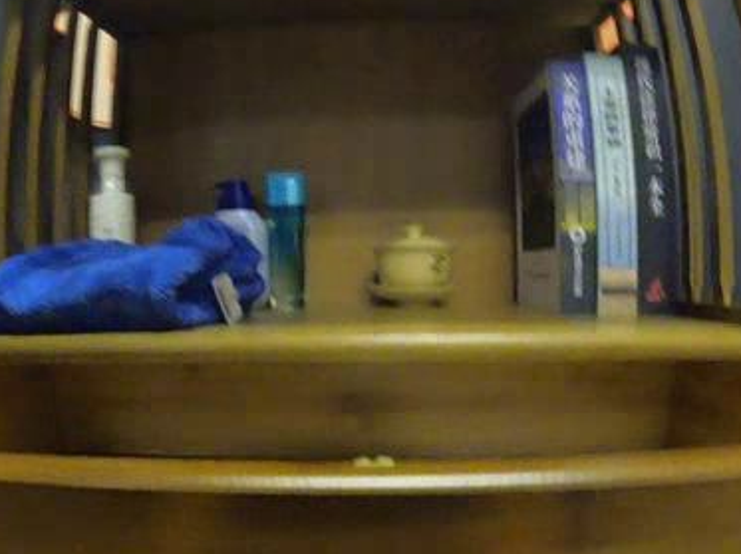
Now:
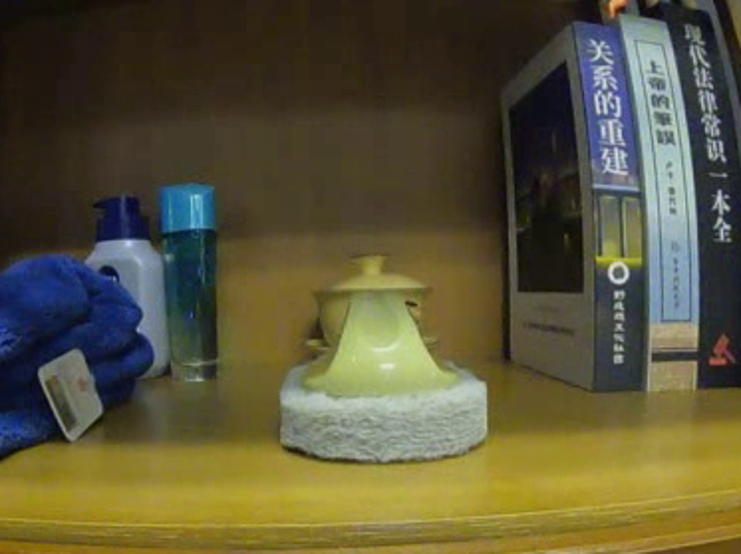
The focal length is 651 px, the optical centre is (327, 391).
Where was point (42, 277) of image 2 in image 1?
[203, 229]
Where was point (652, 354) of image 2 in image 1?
[602, 290]
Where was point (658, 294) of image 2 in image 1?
[606, 250]
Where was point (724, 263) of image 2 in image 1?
[657, 229]
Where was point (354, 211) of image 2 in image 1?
[405, 191]
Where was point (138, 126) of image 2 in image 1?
[242, 125]
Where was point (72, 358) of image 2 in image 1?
[225, 279]
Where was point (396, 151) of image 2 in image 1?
[436, 148]
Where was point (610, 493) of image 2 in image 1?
[527, 337]
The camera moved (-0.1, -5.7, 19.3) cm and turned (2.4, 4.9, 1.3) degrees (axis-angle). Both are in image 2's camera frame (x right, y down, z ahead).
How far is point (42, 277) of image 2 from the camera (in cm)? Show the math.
Match in image 1: (203, 229)
Lens distortion: too large to triangulate
Depth by eye ≈ 28.5 cm
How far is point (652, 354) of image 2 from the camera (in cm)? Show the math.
Match in image 1: (602, 290)
Lens distortion: too large to triangulate
Depth by eye ≈ 34.2 cm
